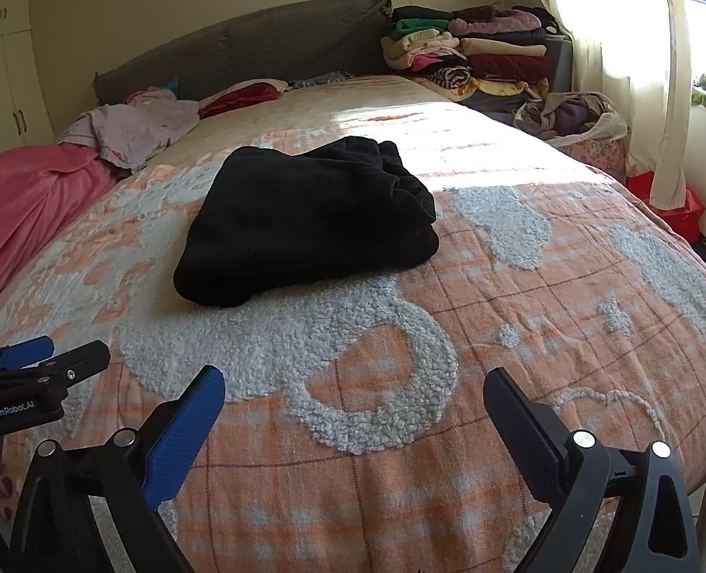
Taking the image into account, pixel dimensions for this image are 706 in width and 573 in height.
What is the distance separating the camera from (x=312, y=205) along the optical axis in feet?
0.761

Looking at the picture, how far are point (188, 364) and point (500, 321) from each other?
201 mm

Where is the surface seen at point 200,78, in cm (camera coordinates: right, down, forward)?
(-98.1, -132.5, 157.1)

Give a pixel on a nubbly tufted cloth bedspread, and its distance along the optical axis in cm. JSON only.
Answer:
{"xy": [540, 336], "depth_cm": 17.3}

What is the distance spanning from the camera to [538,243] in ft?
0.787

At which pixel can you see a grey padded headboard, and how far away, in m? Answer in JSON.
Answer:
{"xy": [252, 51], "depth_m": 1.534}

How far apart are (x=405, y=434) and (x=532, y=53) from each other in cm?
188.8

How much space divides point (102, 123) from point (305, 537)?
113.7 cm

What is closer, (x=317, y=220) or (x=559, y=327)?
(x=559, y=327)

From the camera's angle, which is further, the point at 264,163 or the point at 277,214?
the point at 264,163

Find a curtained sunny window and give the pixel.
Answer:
(614,17)

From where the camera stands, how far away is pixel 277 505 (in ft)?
0.410

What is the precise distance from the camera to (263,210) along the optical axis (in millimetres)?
233

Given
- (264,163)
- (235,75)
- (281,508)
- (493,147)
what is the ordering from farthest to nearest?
(235,75)
(493,147)
(264,163)
(281,508)

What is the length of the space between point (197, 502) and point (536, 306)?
23.6 cm

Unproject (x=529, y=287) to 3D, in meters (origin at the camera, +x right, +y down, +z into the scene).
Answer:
(0.126, 0.001, 0.205)

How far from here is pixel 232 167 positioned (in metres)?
0.301

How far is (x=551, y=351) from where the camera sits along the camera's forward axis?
0.164 meters

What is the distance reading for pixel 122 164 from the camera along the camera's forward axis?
0.701 meters

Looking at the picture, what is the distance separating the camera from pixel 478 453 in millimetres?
130
